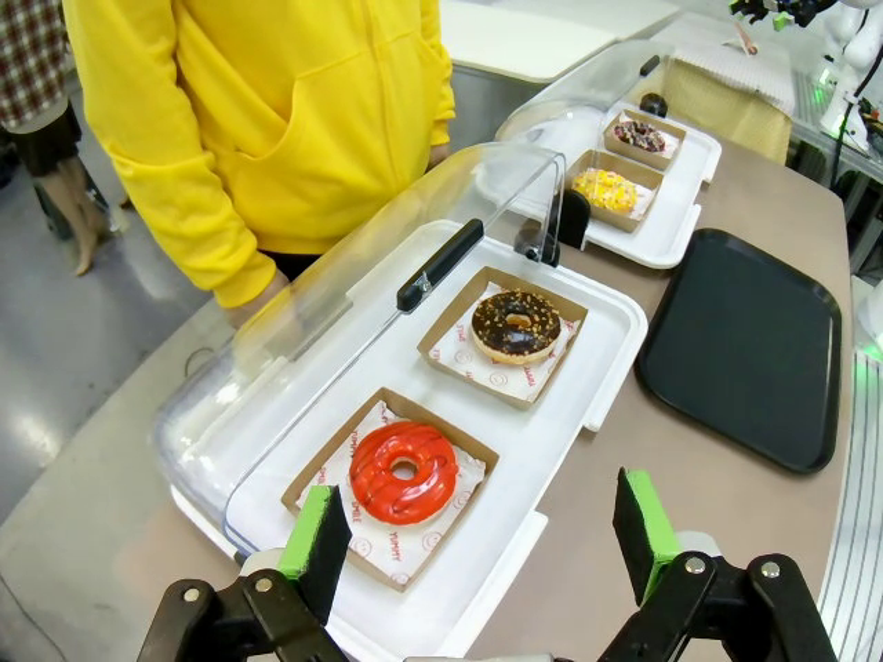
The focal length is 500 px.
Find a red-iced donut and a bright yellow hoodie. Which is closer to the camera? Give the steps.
Red-iced donut: pixel (393, 499), depth ~ 38.4 cm
Bright yellow hoodie: pixel (258, 123), depth ~ 47.2 cm
Compare the depths: 38.4 < 47.2
Answer: red-iced donut
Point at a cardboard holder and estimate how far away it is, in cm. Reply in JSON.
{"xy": [571, 311], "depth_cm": 53.9}
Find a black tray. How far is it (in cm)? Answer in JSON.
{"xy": [740, 352], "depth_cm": 52.8}
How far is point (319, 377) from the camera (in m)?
0.505
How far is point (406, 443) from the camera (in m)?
0.416
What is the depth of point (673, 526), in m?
0.402
